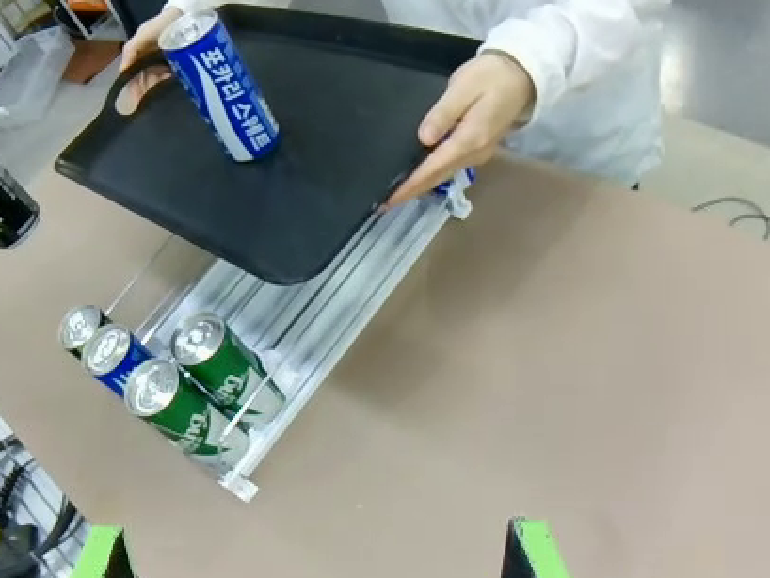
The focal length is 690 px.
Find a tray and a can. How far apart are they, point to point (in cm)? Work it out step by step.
Tray: at (352, 87), depth ≈ 61.5 cm
Can: at (206, 61), depth ≈ 51.7 cm
Gap across the image ≈ 12.1 cm
Depth gap = 61.5 - 51.7 = 9.8 cm
Distance = √(gap across the image² + depth gap²) = √(12.1² + 9.8²) = 15.6 cm
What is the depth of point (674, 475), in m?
0.494
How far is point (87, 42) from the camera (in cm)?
323.8
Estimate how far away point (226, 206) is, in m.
0.578
